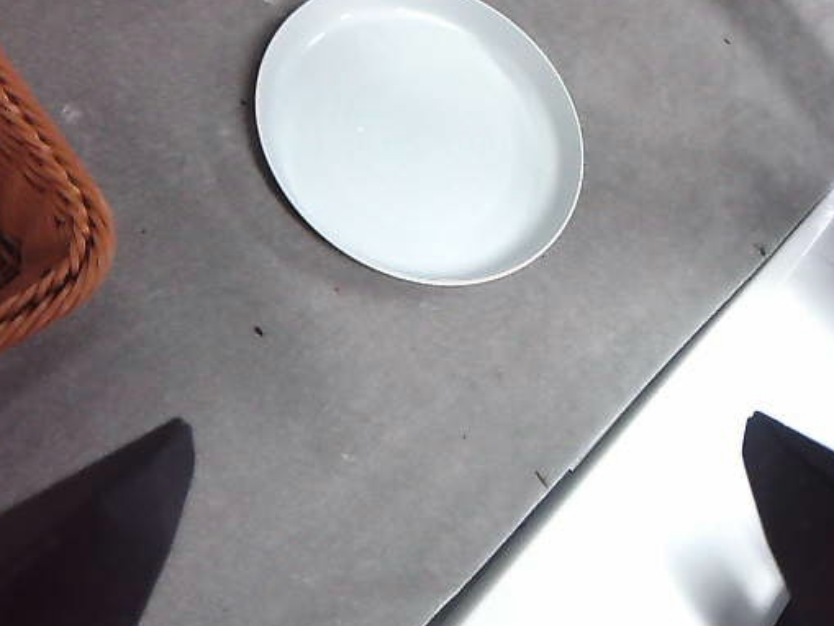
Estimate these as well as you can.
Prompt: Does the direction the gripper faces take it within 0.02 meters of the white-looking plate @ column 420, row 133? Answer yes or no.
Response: No.

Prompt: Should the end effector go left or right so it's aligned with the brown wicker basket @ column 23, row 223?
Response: Left.

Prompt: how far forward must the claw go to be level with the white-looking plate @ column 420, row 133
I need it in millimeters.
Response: About 316 millimeters.

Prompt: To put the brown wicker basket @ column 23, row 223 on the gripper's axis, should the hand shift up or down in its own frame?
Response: Down.

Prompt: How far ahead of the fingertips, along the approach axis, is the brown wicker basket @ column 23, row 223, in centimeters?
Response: About 18.8 centimeters.

